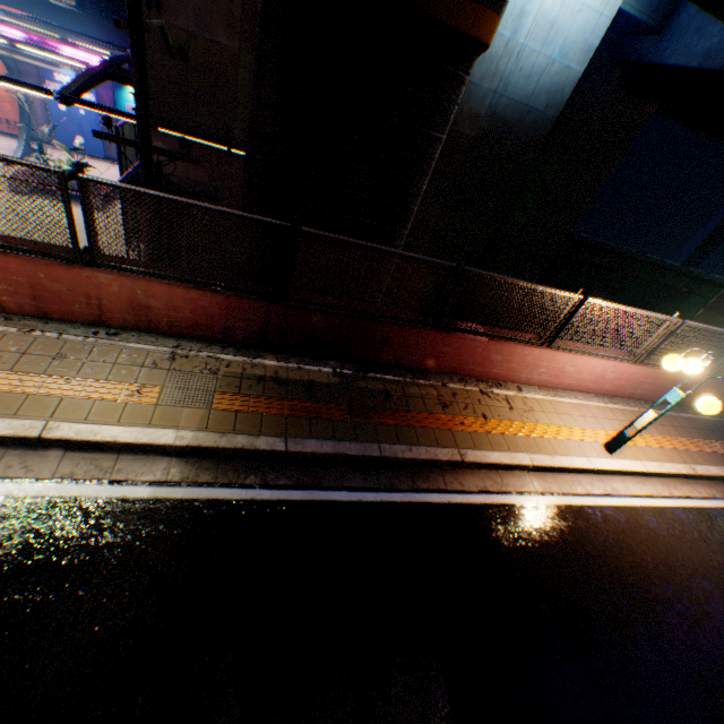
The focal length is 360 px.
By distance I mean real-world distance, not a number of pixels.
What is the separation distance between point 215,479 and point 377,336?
3.35m

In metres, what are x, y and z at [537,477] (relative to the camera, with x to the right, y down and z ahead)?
(3.02, 1.99, 6.22)

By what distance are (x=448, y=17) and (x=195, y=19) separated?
1084cm

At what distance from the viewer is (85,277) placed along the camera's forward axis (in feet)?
16.1

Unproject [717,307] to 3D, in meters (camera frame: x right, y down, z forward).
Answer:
(10.78, -1.66, 10.97)

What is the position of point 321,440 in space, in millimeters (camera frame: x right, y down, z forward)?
(-576, 1128, 5191)

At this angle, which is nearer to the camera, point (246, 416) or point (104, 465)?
point (104, 465)

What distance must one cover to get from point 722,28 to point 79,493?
65.2 feet

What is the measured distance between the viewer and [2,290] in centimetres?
486

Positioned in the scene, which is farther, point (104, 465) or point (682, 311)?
point (682, 311)

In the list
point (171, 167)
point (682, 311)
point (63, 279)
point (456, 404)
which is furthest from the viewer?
point (682, 311)

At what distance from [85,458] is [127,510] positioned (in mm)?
861

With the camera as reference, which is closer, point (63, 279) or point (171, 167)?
point (63, 279)

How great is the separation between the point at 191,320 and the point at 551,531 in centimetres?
638

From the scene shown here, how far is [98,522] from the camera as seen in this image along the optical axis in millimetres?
3830

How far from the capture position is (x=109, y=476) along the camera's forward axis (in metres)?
4.17

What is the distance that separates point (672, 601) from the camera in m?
5.25

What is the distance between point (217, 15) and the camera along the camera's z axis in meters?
11.2

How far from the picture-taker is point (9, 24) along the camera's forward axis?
1420 centimetres

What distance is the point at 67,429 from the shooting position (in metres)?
4.22

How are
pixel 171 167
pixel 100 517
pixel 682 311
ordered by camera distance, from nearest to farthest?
pixel 100 517, pixel 171 167, pixel 682 311

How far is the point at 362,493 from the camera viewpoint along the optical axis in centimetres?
501

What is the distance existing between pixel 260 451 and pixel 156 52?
1403cm
